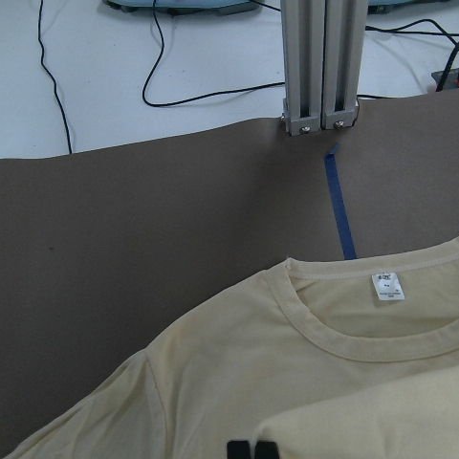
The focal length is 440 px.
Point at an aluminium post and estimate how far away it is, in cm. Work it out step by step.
Position in the image: (320, 62)
Edge pixels: (284, 67), (360, 67)
Size in pixels = 360 − 284 = 76 px
Actual size ≈ 6.6 cm
Depth = focal length × actual size / size in pixels = 440 × 6.6 / 76 = 38.2 cm
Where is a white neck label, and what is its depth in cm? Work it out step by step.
Position in the image: (387, 285)
Edge pixels: (383, 273), (392, 301)
Size in pixels = √((392 − 383)² + (301 − 273)²) = 29 px
Actual size ≈ 2.3 cm
Depth = focal length × actual size / size in pixels = 440 × 2.3 / 29 = 34.9 cm
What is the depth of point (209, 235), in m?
0.408
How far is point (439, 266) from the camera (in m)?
0.355
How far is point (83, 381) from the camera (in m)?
0.364
